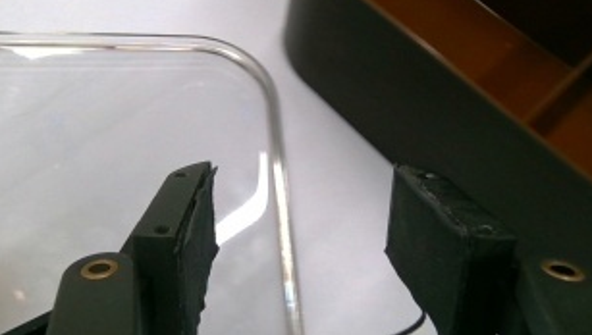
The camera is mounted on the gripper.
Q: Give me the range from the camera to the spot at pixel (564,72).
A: 23.7 cm
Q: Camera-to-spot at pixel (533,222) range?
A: 15.0 cm
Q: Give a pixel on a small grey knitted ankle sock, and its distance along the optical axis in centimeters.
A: I can't find the small grey knitted ankle sock in this picture.
